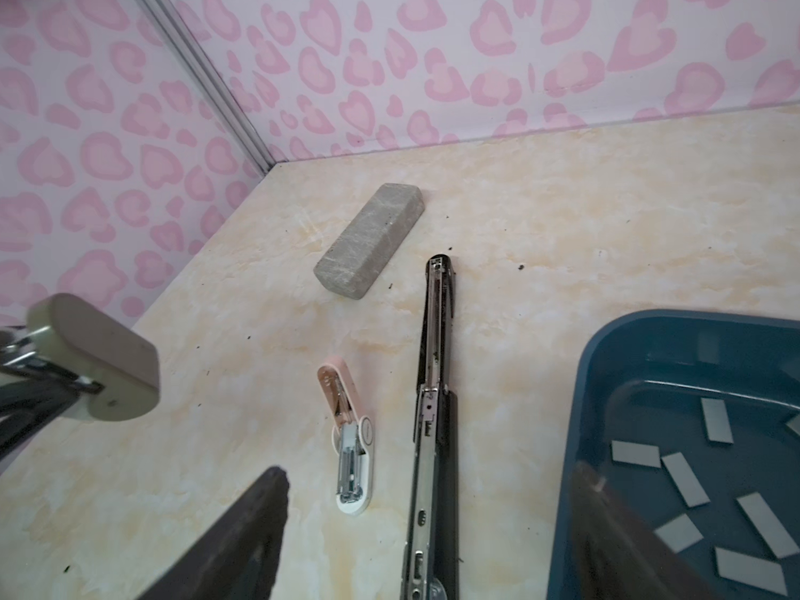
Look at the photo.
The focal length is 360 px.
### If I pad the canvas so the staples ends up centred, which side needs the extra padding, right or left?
right

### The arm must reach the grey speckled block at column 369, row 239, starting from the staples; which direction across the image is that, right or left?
left

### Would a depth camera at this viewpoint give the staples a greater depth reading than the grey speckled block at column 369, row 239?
no

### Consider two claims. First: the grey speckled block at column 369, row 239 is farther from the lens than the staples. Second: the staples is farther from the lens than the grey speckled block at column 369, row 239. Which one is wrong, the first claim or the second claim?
the second claim

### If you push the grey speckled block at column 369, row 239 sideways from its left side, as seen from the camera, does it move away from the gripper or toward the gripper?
toward the gripper

